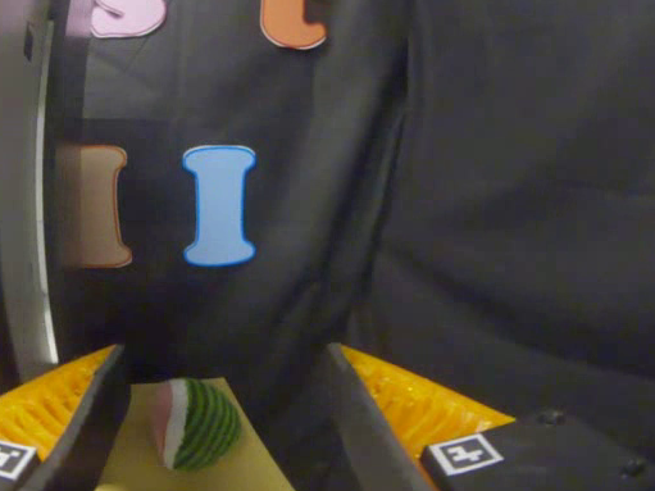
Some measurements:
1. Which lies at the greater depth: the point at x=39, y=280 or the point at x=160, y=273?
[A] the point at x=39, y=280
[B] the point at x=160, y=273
B
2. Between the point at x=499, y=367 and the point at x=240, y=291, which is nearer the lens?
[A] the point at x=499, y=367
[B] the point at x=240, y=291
A
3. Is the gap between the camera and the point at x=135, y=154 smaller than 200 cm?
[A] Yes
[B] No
A
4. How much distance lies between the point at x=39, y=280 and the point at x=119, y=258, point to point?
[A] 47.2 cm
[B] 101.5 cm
A
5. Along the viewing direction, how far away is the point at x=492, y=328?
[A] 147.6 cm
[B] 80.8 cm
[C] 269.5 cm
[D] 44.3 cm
B
